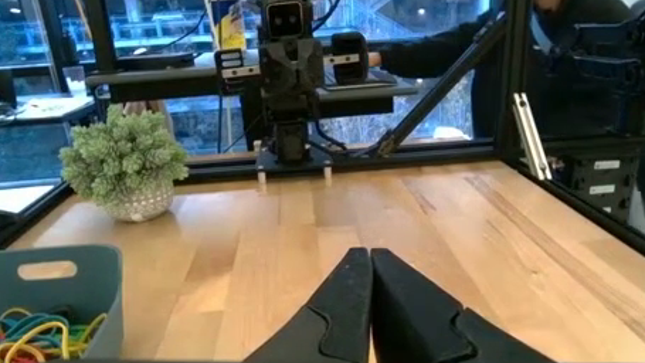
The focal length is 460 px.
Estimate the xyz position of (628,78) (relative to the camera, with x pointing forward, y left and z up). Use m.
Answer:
(0.604, -0.407, 0.136)

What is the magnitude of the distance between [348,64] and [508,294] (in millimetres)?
344

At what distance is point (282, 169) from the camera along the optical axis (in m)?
0.738

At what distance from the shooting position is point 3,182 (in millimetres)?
2309

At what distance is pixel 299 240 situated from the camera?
1.774 ft

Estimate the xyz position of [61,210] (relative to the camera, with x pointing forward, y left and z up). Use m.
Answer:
(0.663, 0.378, -0.042)

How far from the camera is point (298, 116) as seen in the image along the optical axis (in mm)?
728

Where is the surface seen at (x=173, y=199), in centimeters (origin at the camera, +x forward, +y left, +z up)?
(69.0, 22.4, -2.7)

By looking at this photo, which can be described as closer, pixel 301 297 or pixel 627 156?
pixel 301 297

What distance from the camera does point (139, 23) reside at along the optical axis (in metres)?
2.326

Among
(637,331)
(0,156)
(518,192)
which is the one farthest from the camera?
(0,156)

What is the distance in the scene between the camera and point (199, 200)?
0.685 meters

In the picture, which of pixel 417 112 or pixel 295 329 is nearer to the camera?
pixel 295 329

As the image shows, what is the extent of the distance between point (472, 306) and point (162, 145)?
1.288 ft

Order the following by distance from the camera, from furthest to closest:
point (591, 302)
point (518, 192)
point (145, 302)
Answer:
1. point (518, 192)
2. point (145, 302)
3. point (591, 302)

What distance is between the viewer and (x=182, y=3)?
231.4 centimetres

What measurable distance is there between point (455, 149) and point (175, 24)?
6.477 feet

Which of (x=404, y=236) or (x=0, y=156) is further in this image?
(x=0, y=156)

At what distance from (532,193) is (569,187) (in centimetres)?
4.8

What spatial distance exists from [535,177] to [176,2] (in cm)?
213.3

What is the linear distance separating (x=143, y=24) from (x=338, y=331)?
2.568m

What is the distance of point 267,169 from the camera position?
73.5 cm

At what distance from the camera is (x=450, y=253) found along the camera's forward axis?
490 millimetres
